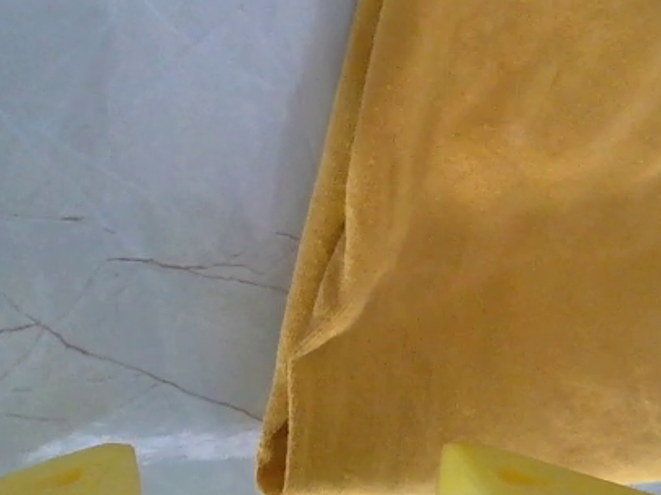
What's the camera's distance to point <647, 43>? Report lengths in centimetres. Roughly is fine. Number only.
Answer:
13
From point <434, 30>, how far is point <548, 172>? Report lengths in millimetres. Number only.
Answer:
37
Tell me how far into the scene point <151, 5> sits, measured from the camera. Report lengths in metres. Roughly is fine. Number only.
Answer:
0.09
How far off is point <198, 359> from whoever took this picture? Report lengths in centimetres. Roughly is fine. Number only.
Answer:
11
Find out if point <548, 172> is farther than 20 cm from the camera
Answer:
No.
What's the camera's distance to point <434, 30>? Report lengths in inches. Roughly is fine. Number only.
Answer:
4
